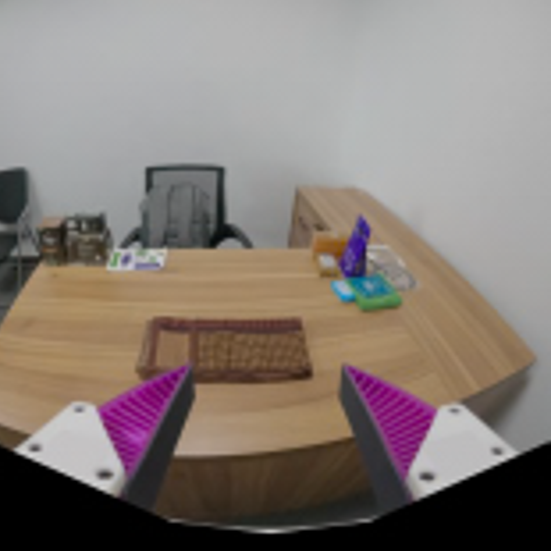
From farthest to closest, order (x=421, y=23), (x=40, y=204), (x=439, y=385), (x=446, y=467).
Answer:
(x=40, y=204)
(x=421, y=23)
(x=439, y=385)
(x=446, y=467)

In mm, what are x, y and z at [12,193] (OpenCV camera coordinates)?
(-1834, -522, 1506)

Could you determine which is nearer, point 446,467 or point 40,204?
point 446,467

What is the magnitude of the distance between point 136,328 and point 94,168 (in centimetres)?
157.5

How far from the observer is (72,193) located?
1.76m

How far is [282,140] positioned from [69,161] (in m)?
1.49

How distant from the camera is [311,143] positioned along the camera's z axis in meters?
2.04

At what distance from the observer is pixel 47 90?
132.2cm

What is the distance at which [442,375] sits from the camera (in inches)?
26.44

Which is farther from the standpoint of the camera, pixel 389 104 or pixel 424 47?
pixel 389 104

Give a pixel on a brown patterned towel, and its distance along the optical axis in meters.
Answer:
(236, 339), 0.698 meters

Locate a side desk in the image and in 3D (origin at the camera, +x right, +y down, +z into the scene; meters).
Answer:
[346,215], at (0.353, -0.295, 1.493)

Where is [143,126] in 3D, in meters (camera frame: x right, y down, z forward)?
(-0.838, -0.935, 1.685)

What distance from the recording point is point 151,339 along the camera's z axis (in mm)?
644

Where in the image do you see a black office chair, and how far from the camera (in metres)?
(218, 190), 1.514 metres

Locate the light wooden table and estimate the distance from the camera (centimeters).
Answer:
[87,353], 60.0 centimeters

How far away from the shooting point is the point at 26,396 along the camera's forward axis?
0.45 meters

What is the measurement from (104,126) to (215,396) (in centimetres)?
183.9

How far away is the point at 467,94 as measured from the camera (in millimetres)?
958

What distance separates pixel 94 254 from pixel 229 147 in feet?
4.38

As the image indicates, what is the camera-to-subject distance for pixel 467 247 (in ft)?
3.69
